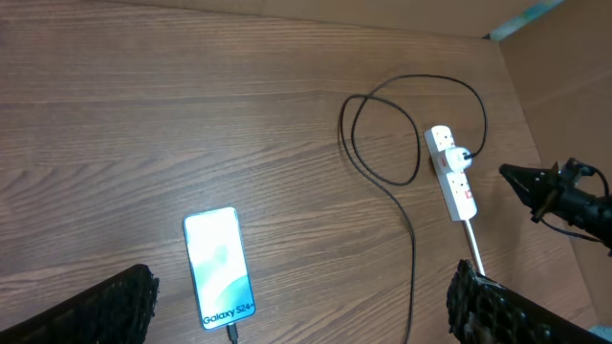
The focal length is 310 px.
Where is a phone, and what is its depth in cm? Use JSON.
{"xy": [215, 251], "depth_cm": 44.4}
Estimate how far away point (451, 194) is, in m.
0.65
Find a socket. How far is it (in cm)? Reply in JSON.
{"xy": [438, 137], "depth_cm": 66.9}
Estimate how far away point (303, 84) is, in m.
0.59
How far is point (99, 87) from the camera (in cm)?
43.9
